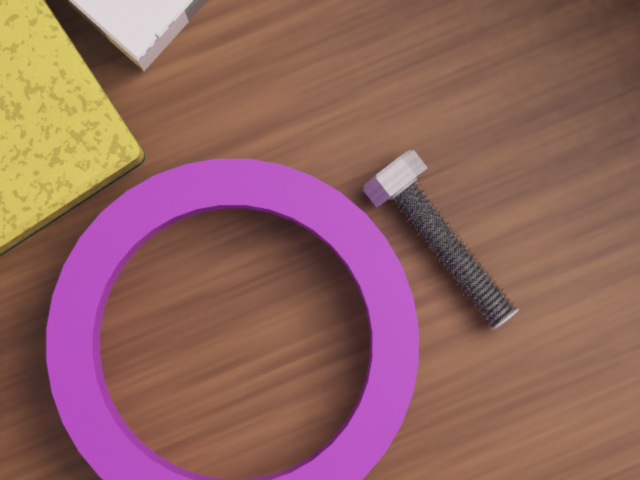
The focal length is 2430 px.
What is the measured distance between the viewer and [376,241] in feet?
2.156

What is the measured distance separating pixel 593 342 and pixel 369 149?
8.3cm

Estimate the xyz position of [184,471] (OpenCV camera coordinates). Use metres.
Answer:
(-0.038, 0.064, 0.671)

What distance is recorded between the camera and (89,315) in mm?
656

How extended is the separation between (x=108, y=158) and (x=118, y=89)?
3.5cm

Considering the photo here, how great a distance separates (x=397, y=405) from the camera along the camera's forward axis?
656 millimetres

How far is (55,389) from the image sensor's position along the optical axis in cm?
65.5

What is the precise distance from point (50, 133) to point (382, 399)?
11.5cm

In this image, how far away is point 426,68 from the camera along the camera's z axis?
2.240 ft

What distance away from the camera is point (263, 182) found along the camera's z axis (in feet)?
2.157

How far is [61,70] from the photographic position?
2.145 ft

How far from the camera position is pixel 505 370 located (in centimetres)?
68.1

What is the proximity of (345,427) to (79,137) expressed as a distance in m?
0.106

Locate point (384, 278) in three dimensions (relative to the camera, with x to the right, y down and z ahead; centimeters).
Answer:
(1.7, 1.0, 65.7)
